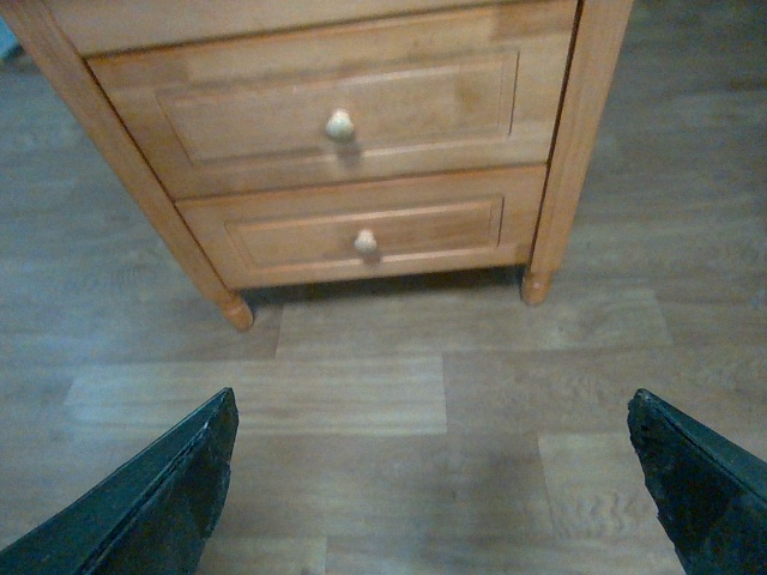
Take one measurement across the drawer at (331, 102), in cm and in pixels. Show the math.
True size: about 36.4 cm
Endpoints: (126, 124), (563, 78)
Size in the image = sqrt((563 - 126)^2 + (124 - 78)^2) = 439 px
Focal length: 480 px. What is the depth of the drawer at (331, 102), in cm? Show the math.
Distance from the camera = focal length * true size / size in the image = 480 * 36.4 / 439 = 39.8 cm
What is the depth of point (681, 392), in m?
0.555
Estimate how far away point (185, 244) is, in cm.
51.9
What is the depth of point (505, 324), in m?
0.636
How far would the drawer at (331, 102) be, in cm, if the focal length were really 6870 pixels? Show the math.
Distance from the camera = focal length * true size / size in the image = 6870 * 36.4 / 439 = 569.6 cm
